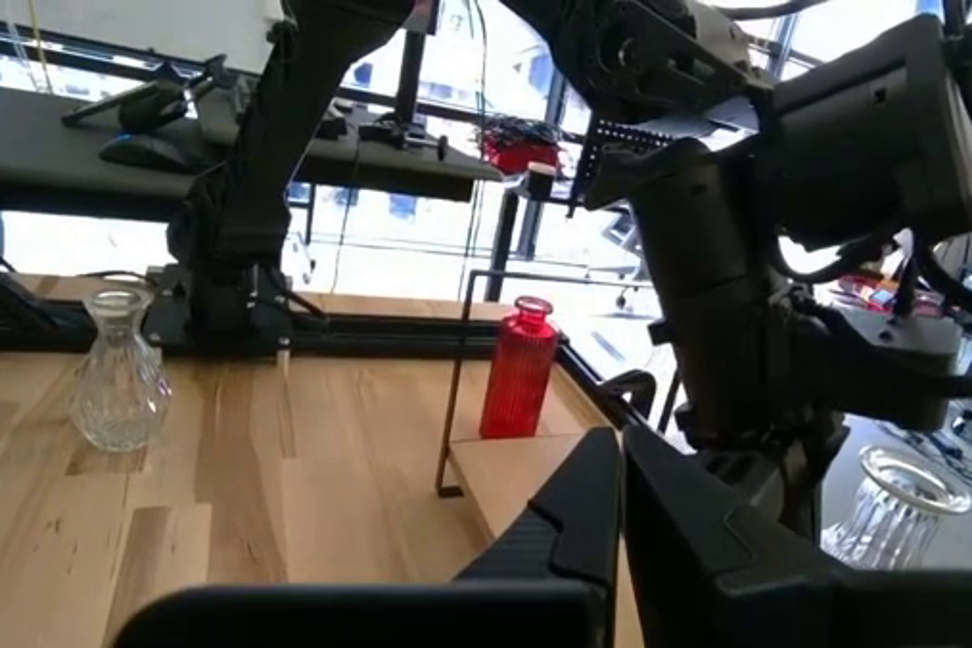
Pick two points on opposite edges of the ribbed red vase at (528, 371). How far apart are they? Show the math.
True span ≈ 5.0 cm
Edges: (493, 364), (550, 376)
Apparent span = sqrt((550 - 493)^2 + (376 - 364)^2) = 58 px
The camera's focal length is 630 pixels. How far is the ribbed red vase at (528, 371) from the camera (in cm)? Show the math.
Depth = focal length * true span / apparent span = 630 * 5.0 / 58 = 54.3 cm
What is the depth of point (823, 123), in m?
0.22
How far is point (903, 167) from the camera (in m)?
0.21
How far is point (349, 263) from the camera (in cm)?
328.7
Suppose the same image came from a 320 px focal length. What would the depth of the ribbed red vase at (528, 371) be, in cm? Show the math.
Depth = focal length * true span / apparent span = 320 * 5.0 / 58 = 27.6 cm
